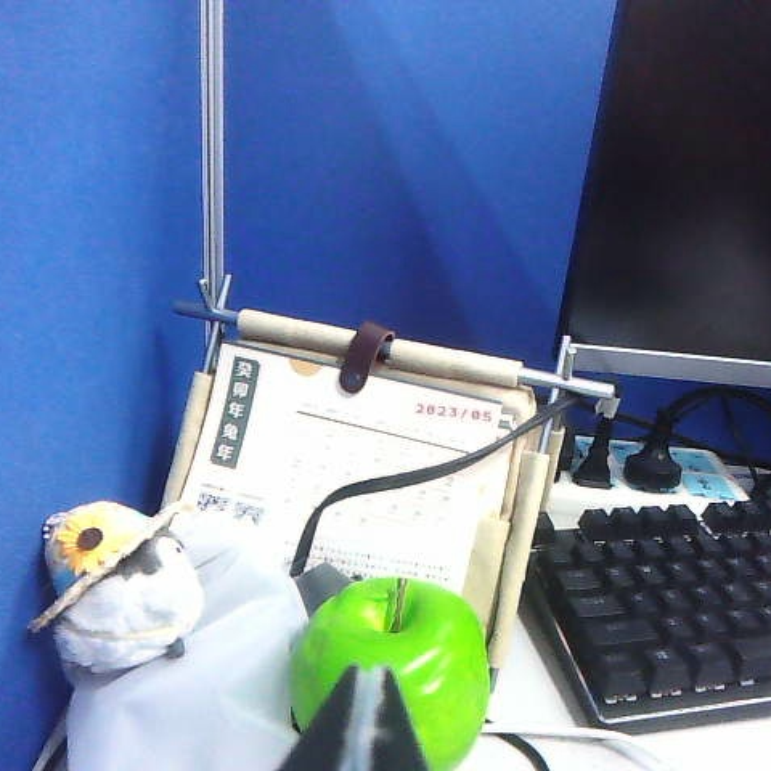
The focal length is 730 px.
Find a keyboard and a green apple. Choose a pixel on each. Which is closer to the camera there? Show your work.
Keyboard: pixel (752, 609), depth ≈ 39.3 cm
Green apple: pixel (420, 630), depth ≈ 28.6 cm
Comparison: 28.6 < 39.3
Closer to the camera: green apple
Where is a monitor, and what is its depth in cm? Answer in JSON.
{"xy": [755, 248], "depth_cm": 40.5}
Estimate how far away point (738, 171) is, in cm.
38.9
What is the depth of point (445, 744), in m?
0.275
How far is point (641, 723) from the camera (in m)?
0.344
